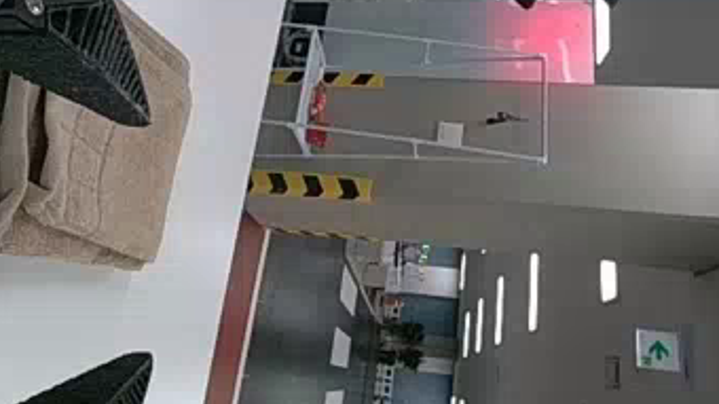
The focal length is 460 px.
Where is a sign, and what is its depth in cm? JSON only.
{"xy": [656, 341], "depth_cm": 274.7}
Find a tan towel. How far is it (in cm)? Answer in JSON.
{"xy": [62, 176], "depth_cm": 28.2}
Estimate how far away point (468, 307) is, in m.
11.86
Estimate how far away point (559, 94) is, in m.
2.30
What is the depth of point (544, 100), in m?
2.16
